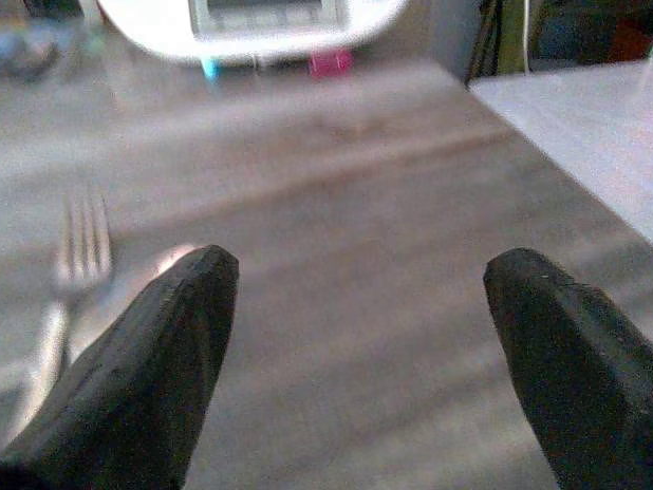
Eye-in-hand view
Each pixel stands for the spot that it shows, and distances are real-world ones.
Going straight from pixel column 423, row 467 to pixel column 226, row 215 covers 0.144 m.
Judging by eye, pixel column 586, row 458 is 0.067 m from the camera.
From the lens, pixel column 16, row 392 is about 0.147 m away.
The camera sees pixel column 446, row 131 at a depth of 0.270 m.
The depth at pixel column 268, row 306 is 0.170 m.
